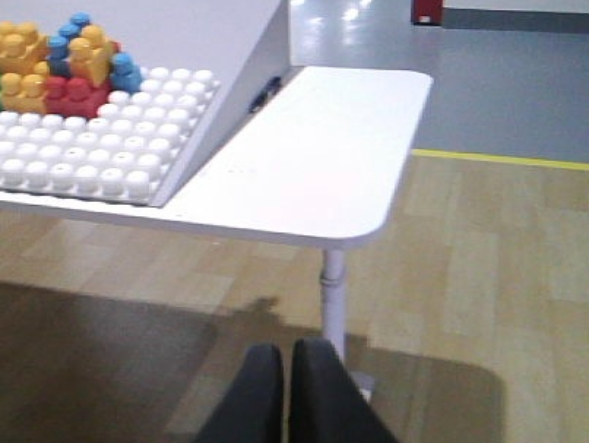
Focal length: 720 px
Input: Say the depth of the point at <564, 183>. In m, please.
Output: The point at <564, 183> appears at a camera distance of 2.34 m.
Input: I want to know how far the point at <575, 401> is from the point at <561, 382>. In m, please.
Output: The estimated distance from the point at <561, 382> to the point at <575, 401> is 0.06 m.
Input: State how much farther from the camera the point at <120, 360> is than the point at <224, 234>. In m, please.
Output: The range offset of the point at <120, 360> beyond the point at <224, 234> is 0.83 m.
Input: quick check: the point at <222, 266> or the point at <561, 382> closer to cam?
Output: Of the point at <222, 266> and the point at <561, 382>, the lower depth value goes to the point at <561, 382>.
Input: Report the depth value at the point at <122, 22>. In m, please.
Output: The point at <122, 22> lies at roughly 1.12 m from the camera.
